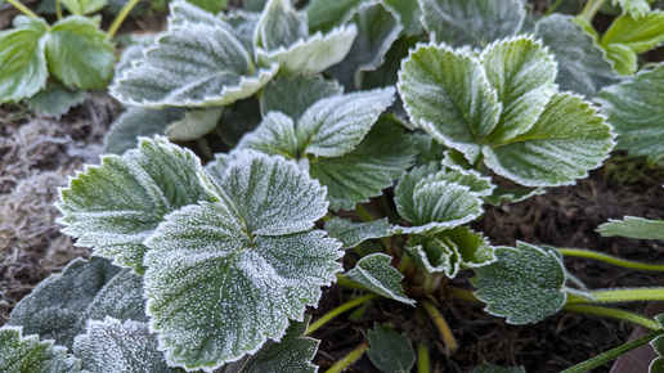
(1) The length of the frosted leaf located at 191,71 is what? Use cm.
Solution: 7.1 centimeters
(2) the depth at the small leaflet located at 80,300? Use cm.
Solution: 32.4 centimeters
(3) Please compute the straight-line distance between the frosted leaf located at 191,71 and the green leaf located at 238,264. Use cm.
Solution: 11.5 centimeters
